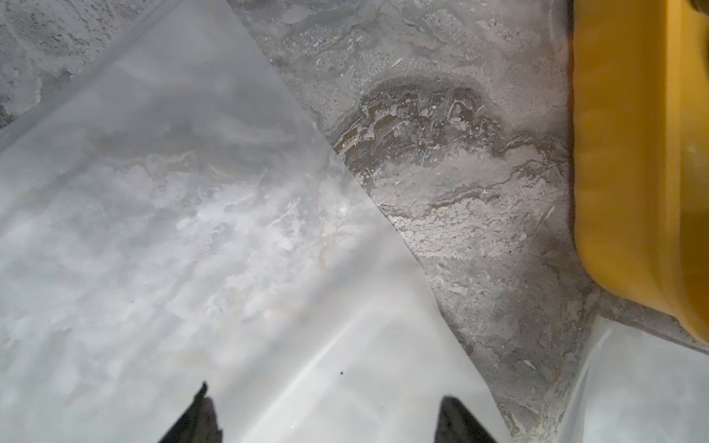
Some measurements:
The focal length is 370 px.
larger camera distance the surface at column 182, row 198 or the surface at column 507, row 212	the surface at column 507, row 212
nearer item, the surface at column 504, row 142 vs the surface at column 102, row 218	the surface at column 102, row 218
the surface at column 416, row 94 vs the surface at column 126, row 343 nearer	the surface at column 126, row 343
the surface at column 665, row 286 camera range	7.5 inches
